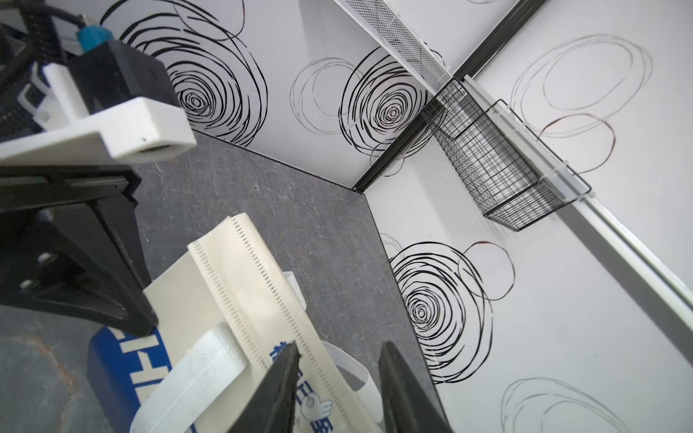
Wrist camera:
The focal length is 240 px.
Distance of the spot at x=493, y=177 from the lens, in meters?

0.538

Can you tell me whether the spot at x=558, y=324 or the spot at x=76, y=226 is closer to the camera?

spot at x=76, y=226

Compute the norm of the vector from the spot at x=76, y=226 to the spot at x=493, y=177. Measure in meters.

0.638

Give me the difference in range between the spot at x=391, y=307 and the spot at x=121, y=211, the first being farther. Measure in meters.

0.438

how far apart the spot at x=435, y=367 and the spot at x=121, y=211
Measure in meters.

0.657

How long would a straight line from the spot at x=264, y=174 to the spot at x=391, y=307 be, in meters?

0.429

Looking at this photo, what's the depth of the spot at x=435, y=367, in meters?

0.580

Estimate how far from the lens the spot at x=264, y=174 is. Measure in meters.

0.578

